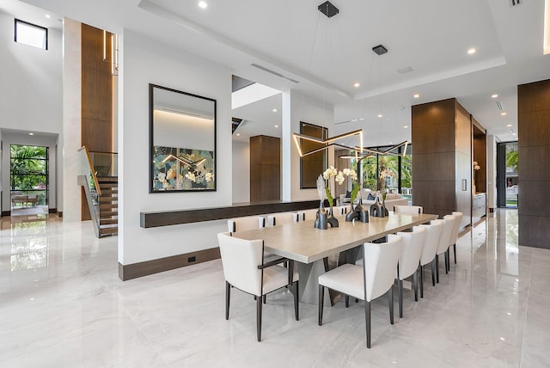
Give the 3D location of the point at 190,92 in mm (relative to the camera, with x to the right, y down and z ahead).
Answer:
(-1294, -1399, 4199)

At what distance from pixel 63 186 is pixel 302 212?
28.1 feet

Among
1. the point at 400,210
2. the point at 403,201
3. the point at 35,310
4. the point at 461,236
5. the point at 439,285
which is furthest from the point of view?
the point at 403,201

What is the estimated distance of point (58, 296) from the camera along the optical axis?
3078 millimetres

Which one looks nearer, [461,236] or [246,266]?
[246,266]

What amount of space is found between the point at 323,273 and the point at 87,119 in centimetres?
949

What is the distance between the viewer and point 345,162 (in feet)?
51.6

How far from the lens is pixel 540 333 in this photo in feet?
7.64

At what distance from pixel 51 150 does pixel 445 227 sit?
13.7 meters

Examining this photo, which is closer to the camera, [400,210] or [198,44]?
[198,44]

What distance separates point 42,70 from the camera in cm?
956

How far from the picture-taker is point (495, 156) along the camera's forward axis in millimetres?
11781

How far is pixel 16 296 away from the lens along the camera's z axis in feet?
10.1

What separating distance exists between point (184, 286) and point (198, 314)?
784mm

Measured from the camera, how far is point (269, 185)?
12.6 m

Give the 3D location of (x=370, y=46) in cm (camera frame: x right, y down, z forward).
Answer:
(149, -214, 429)

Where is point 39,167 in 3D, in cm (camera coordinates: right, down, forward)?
(-967, -69, 1127)

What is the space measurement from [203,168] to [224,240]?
7.37 feet

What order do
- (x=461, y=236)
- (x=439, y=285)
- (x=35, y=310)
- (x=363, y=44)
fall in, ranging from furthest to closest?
1. (x=461, y=236)
2. (x=363, y=44)
3. (x=439, y=285)
4. (x=35, y=310)

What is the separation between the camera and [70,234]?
671cm

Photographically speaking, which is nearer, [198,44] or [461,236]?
[198,44]

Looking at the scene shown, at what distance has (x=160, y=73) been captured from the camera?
3875 mm

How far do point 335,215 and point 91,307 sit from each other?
11.8 feet
